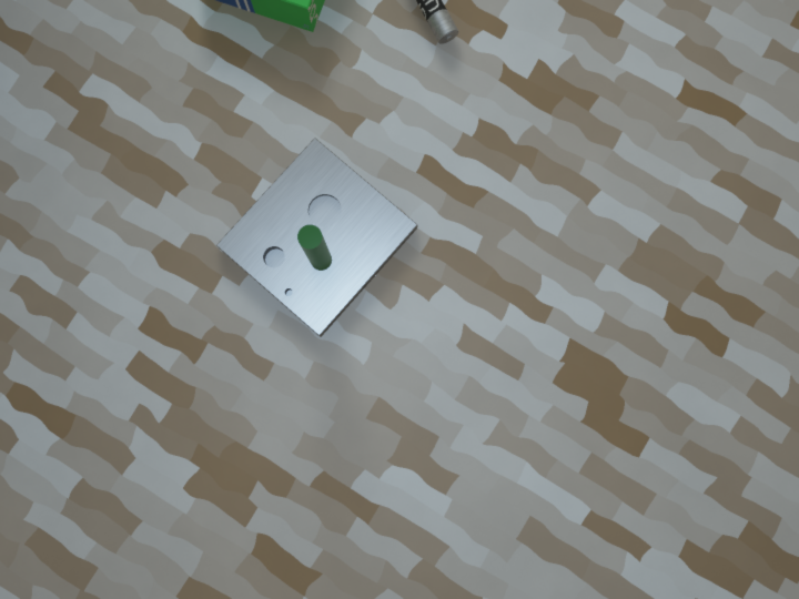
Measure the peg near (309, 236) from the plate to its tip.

66 millimetres

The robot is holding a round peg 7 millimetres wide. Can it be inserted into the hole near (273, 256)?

yes

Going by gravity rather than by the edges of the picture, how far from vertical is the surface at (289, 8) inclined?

1°

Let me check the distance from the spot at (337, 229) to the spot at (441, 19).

147 millimetres

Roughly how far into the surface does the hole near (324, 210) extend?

4 millimetres

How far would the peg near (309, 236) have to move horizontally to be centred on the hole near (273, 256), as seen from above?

29 millimetres

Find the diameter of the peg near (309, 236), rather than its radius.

13 millimetres

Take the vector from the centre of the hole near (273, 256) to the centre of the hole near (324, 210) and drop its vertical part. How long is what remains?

42 millimetres

